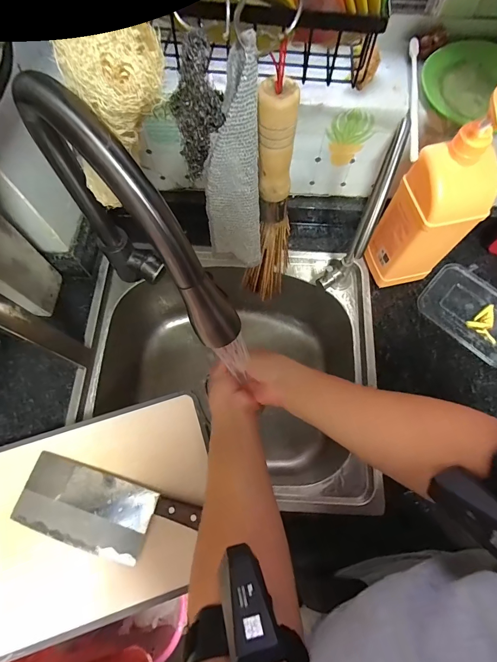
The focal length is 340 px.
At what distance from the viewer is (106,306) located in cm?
57.6

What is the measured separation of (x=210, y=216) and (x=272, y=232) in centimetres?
6.9

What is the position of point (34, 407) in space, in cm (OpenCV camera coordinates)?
(-31.3, 11.2, 50.1)

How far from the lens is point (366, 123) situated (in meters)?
0.442

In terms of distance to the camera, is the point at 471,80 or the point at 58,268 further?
the point at 58,268

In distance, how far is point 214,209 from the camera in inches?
12.10

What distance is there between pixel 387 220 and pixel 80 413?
1.735 ft

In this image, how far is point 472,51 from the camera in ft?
1.438

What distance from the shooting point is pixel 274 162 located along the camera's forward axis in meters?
0.273

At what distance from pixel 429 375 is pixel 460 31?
46.4 cm

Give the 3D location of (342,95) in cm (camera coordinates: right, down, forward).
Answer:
(11.7, -29.4, 42.7)

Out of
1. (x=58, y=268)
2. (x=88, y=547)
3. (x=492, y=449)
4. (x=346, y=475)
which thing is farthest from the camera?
(x=58, y=268)

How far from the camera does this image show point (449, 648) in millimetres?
181

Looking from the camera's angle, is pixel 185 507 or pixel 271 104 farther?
pixel 185 507

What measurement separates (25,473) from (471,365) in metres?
0.659

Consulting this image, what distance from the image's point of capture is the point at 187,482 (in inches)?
17.44

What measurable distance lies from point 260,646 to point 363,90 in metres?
0.557

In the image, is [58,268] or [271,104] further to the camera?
[58,268]

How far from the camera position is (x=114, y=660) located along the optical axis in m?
0.551

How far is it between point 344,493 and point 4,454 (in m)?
0.467

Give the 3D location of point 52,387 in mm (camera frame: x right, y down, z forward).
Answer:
(-292, 84, 511)

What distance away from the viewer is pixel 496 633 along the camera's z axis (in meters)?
0.178

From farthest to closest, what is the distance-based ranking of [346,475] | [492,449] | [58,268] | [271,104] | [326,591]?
[58,268] → [346,475] → [326,591] → [492,449] → [271,104]
